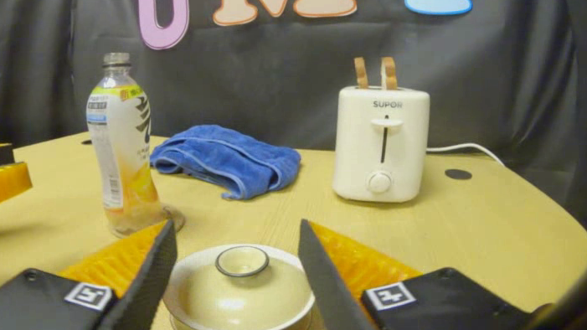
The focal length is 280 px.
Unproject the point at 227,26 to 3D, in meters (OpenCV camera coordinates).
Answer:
(-0.175, -0.437, 0.636)

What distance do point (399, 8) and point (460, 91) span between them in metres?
0.275

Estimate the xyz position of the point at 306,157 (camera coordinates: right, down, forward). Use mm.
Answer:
(29, -18, 618)

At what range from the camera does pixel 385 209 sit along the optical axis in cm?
36.8

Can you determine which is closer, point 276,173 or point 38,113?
point 276,173

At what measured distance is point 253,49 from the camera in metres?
0.651

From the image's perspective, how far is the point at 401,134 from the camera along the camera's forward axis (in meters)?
0.339

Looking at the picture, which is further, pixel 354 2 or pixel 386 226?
pixel 354 2

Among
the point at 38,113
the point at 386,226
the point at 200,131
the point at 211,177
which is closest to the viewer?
the point at 386,226

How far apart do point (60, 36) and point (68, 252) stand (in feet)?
3.377

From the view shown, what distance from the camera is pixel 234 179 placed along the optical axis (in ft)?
1.294

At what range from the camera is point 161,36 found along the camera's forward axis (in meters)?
0.701

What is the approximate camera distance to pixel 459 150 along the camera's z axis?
0.607 meters

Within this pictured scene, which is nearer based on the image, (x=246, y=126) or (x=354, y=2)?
(x=354, y=2)

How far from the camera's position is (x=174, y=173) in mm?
471

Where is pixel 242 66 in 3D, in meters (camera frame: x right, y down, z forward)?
(-0.136, -0.306, 0.679)

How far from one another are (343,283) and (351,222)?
0.252m

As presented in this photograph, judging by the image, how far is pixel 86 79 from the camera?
746 mm

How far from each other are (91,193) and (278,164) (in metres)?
0.318

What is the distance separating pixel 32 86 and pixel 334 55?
1.066m

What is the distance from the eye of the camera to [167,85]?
2.513 ft

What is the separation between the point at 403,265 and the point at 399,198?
11.26 inches

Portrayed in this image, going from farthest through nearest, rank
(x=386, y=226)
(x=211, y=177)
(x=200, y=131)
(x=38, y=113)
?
1. (x=38, y=113)
2. (x=200, y=131)
3. (x=211, y=177)
4. (x=386, y=226)
